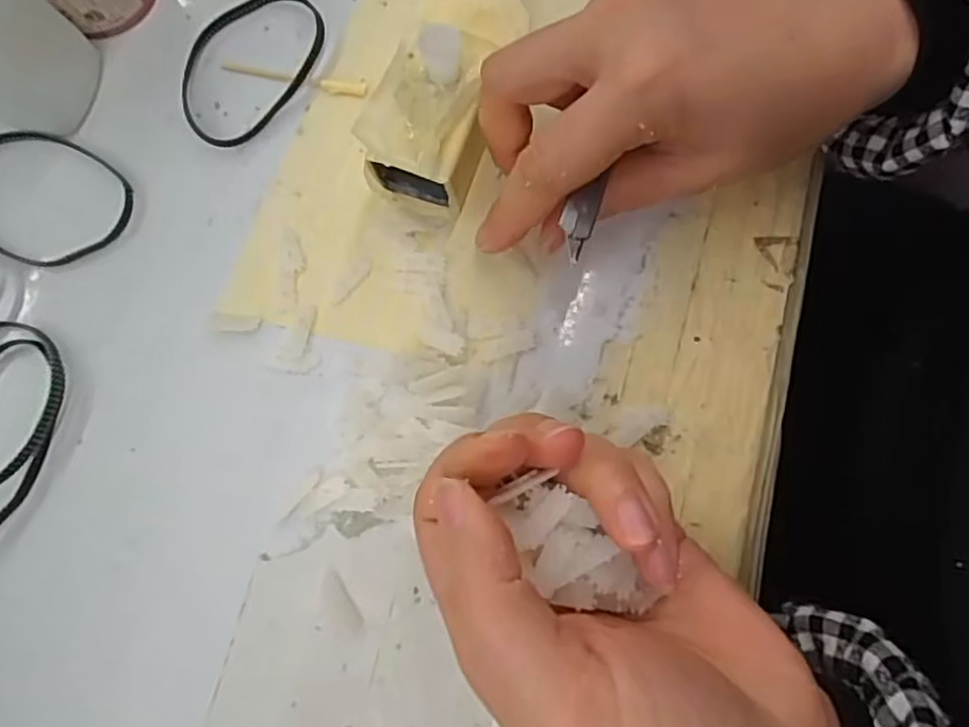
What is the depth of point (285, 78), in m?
0.270
